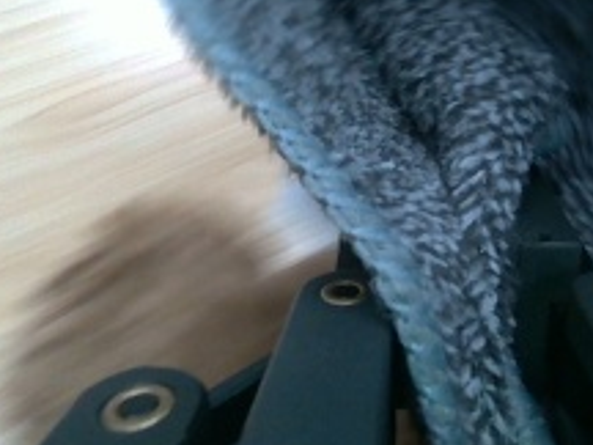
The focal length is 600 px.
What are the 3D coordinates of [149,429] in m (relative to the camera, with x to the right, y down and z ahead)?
(-0.014, 0.020, 0.061)

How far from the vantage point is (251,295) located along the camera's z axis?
7.94 inches

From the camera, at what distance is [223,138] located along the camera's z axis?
232mm

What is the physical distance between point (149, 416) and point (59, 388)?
0.139 meters

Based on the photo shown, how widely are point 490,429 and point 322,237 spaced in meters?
0.143

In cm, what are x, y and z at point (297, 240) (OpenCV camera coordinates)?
(0.1, 0.6, 21.1)

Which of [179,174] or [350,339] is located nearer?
[350,339]

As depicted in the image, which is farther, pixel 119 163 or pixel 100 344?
pixel 119 163

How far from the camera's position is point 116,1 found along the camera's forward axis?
0.266m

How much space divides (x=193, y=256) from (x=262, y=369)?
0.439 feet

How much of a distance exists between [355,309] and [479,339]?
16mm

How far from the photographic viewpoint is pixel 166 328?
197mm

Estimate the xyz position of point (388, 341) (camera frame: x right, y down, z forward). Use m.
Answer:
(0.011, 0.014, 0.068)

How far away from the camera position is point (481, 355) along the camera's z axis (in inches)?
2.88

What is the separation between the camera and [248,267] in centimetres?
20.6

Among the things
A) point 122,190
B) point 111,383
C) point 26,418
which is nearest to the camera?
point 111,383

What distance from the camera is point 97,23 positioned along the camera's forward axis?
260 millimetres

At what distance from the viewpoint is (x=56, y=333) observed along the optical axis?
197mm

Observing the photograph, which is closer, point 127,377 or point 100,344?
point 127,377

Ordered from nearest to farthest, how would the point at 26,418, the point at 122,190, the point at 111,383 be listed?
the point at 111,383
the point at 26,418
the point at 122,190

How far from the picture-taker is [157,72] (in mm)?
247

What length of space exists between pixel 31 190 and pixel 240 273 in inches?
3.04

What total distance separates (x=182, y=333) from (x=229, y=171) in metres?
0.061
